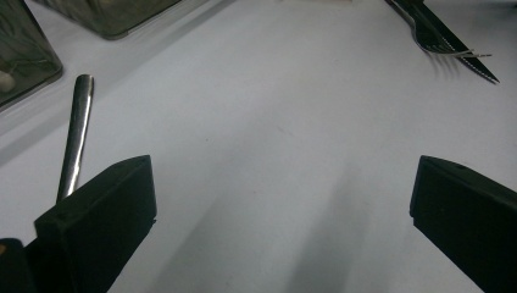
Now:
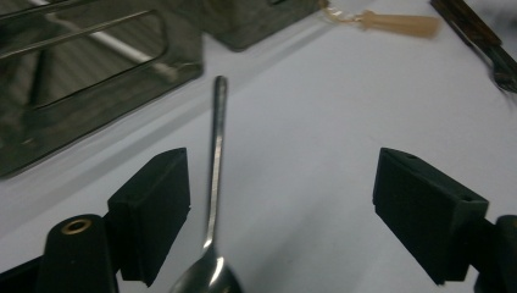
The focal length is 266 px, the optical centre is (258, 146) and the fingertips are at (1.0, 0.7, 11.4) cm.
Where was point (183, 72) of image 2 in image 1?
[19, 77]
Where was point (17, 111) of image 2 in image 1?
out of view
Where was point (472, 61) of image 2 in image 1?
[395, 22]
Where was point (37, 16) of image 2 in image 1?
out of view
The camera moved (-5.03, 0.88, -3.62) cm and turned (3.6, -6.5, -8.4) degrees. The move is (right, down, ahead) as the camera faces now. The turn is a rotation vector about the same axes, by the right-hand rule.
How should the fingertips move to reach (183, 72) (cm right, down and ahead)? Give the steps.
Same point in image 1: (19, 77)
Lens distortion: small
With the camera's turn undone = (19, 77) rotated by (-3.6, 6.5, 8.4) degrees = (82, 71)
Parallax in x = 82 - 183 = -101 px
Pixels from centre = 82 - 258 = -176 px
Depth = (focal length * move right - pixels from centre * move ahead) / parallax = (266 * (-5.03) - (-176) * (-3.62)) / (-101) = (-1337.98 - 637.12) / (-101) = -1975.1 / (-101) = 19.6 cm
Right of the camera = (x - centre x) * depth / focal length = (183 - 258) * 19.6 / 266 = -5.5 cm
Down from the camera = (y - centre y) * depth / focal length = (72 - 146) * 19.6 / 266 = -5.5 cm
Offset = (right, down, depth) - fingertips = (-5.5, -5.5, 19.6) - (1.0, 0.7, 11.4) = (-6.5, -6.2, 8.2) cm
Between the fingers? no
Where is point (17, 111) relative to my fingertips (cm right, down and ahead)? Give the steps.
Same point in image 1: out of view, so can't triangulate
Depth ~ 12.9 cm
Right of the camera = (x - centre x) * depth / focal length = (17 - 258) * 12.9 / 266 = -11.7 cm
Down from the camera = (y - centre y) * depth / focal length = (111 - 146) * 12.9 / 266 = -1.7 cm
Offset = (right, down, depth) - fingertips = (-11.7, -1.7, 12.9) - (1.0, 0.7, 11.4) = (-12.7, -2.4, 1.5) cm
Between the fingers? no
